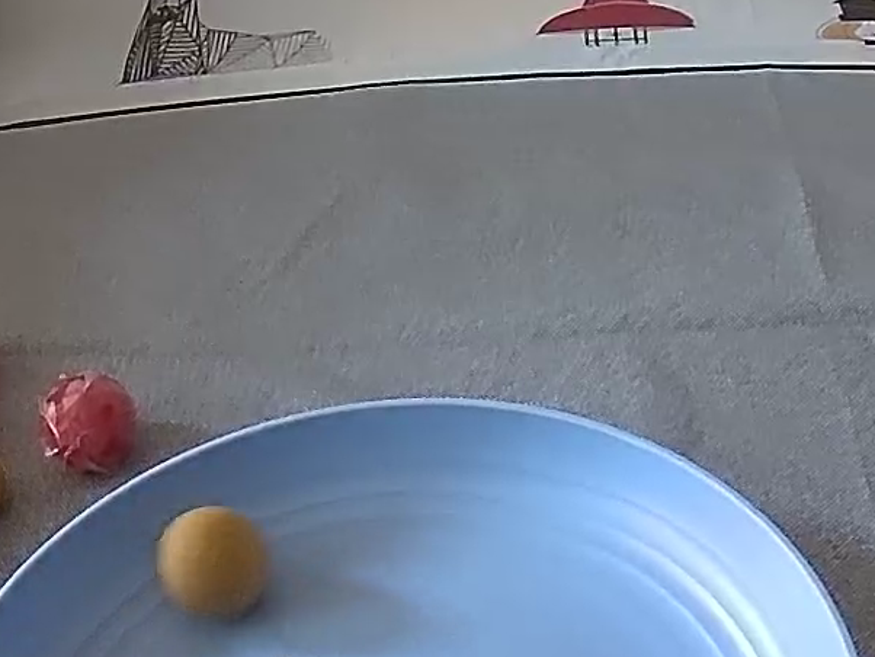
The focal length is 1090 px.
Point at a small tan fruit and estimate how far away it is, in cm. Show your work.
Location: (210, 563)
Edges: (212, 505), (212, 619)
Size in the image = 619 - 505 = 114 px
Real size: about 2.8 cm
Depth = focal length * real size / size in the image = 1090 * 2.8 / 114 = 26.8 cm
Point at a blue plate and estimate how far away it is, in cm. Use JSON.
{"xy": [759, 577], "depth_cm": 23.4}
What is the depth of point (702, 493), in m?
0.25
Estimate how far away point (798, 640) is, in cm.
21.9
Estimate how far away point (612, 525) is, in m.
0.26
